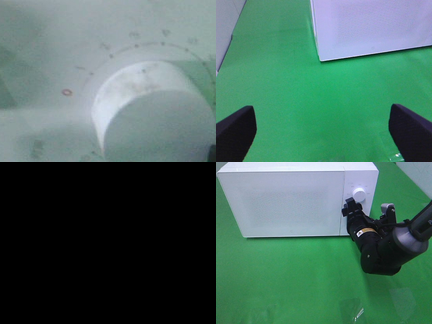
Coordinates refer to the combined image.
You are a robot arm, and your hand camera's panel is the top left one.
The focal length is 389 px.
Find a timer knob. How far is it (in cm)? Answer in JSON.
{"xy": [153, 123], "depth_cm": 11.3}
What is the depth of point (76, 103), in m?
0.126
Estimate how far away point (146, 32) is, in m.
0.115
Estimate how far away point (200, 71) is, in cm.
12.3
